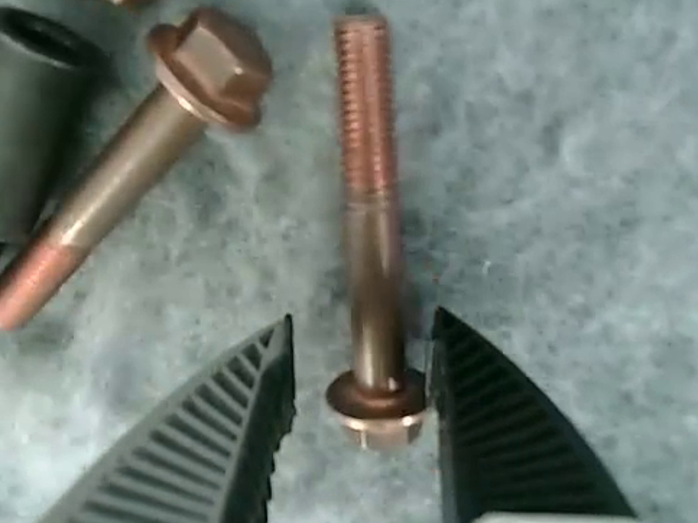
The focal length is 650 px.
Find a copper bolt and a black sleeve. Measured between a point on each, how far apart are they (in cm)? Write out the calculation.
Copper bolt: at (372, 247), depth ~ 12.4 cm
Black sleeve: at (7, 124), depth ~ 11.4 cm
Gap in the image plane ~ 6.7 cm
Depth gap = 12.4 - 11.4 = 1.0 cm
Total distance = sqrt(gap in the image plane**2 + depth gap**2) = sqrt(6.7**2 + 1.0**2) = 6.8 cm
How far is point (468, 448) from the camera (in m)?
0.093
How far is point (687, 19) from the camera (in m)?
0.113
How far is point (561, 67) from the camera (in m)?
0.115
